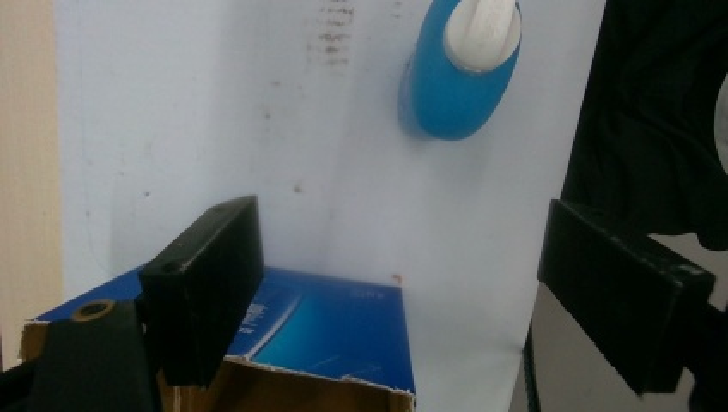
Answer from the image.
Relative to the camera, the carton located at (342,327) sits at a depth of 29 cm.
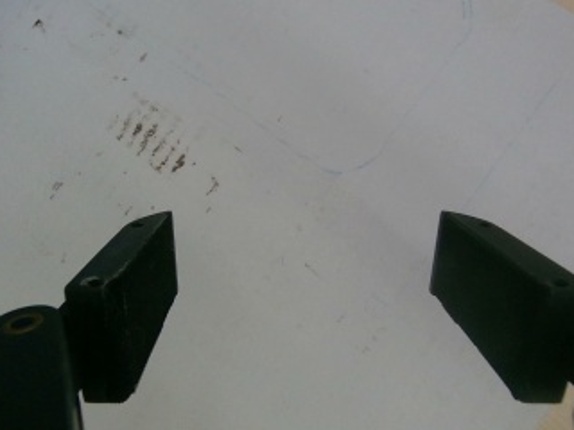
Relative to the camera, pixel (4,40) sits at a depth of 32 cm.
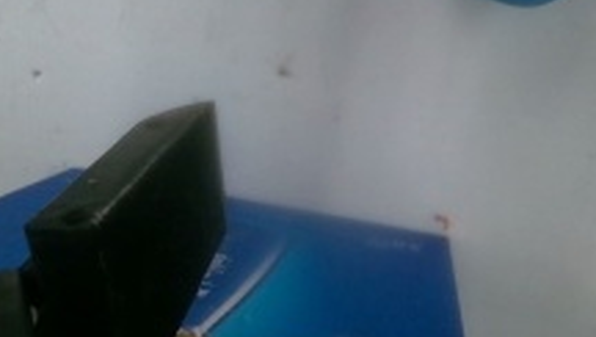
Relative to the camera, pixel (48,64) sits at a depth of 39 cm.
